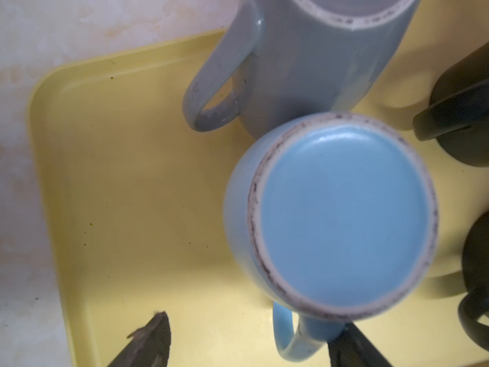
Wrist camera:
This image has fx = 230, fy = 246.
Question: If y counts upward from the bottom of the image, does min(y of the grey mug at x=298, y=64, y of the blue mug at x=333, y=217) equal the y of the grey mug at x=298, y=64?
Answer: No

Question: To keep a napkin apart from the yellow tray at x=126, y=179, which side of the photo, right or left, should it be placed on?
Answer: Right

